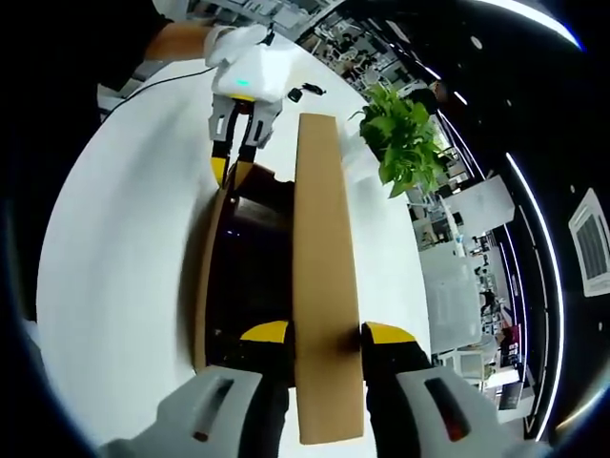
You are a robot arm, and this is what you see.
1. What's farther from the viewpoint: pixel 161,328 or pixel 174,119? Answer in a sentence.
Checking pixel 161,328 against pixel 174,119, the farther from the camera turns out to be pixel 174,119.
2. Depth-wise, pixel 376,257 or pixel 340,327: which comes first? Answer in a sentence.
For pixel 376,257 versus pixel 340,327, closer to the camera is pixel 340,327.
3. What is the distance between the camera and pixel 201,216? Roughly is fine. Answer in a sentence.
The range from the camera to pixel 201,216 is 28 centimeters.
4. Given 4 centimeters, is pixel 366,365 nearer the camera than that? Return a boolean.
False
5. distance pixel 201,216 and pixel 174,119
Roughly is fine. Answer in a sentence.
The distance separating pixel 201,216 and pixel 174,119 is roughly 22 centimeters.
